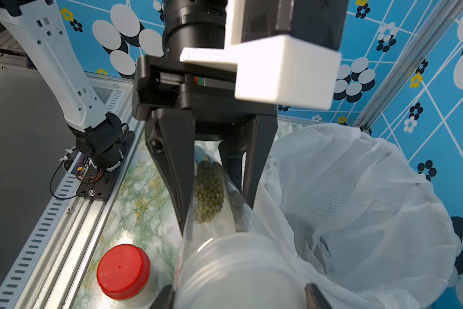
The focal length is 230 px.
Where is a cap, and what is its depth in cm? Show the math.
Pixel: (125, 264)
Edges: (104, 254), (142, 288)
Apparent span = √((142 - 104)² + (288 - 254)²) = 51 px
Actual span ≈ 7.6 cm
Depth = focal length · actual span / apparent span = 230 · 7.6 / 51 = 34.3 cm
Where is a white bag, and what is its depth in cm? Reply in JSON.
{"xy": [344, 196], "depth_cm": 40.5}
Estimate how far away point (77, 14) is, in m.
0.603
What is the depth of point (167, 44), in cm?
17.1
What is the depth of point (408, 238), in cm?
31.0
